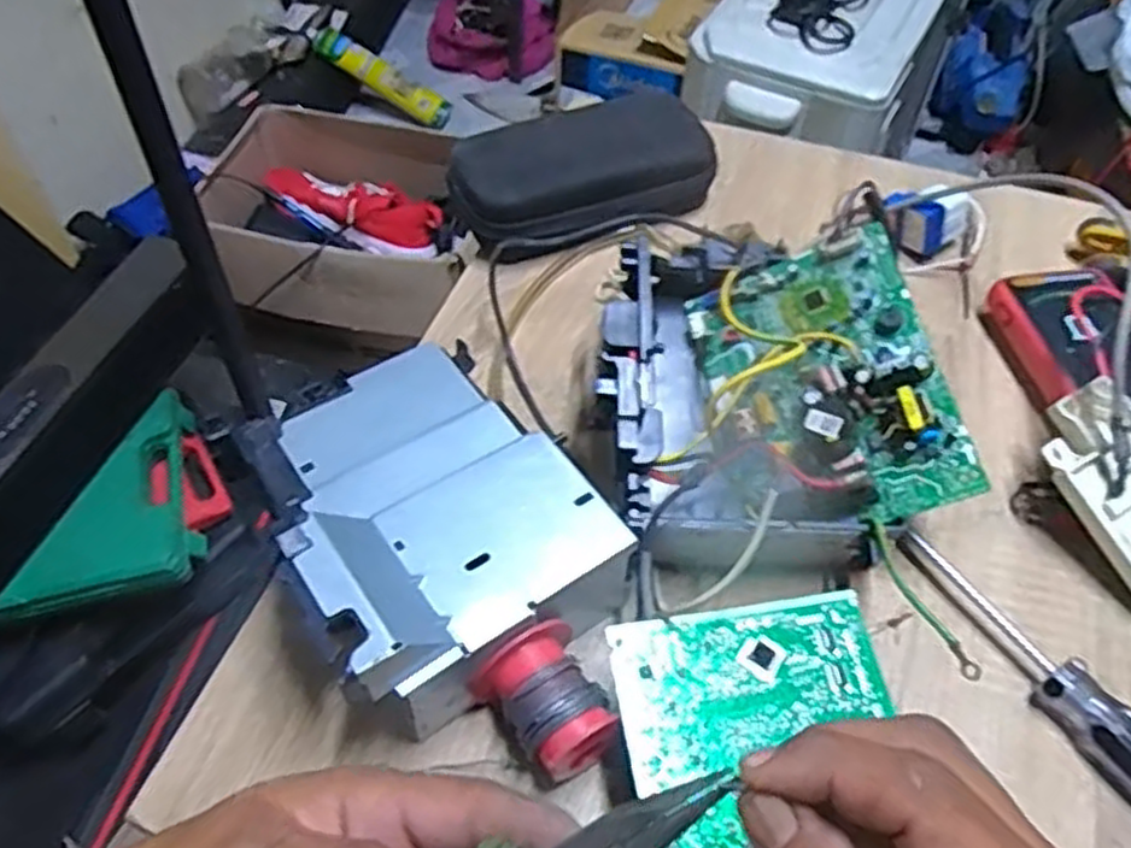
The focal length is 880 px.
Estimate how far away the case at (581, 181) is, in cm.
61.8
